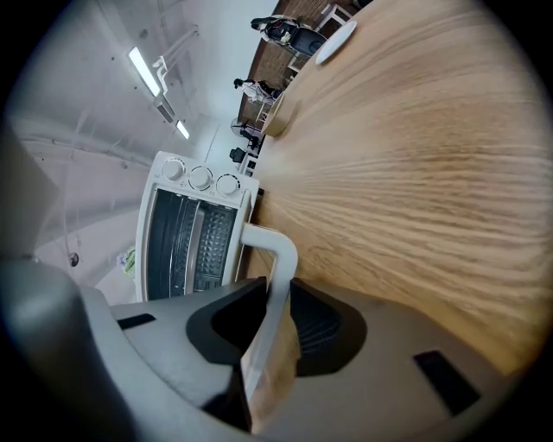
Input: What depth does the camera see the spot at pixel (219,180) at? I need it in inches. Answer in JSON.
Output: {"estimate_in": 10.8}
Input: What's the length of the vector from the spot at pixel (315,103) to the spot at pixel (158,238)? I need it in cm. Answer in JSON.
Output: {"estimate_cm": 44.8}
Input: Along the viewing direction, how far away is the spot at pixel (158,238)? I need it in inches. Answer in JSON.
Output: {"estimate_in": 9.5}
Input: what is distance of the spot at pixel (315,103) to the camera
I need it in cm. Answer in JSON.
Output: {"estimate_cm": 19.8}
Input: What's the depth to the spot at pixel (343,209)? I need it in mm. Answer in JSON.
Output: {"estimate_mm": 106}
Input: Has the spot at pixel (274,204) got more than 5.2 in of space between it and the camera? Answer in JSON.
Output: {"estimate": true}
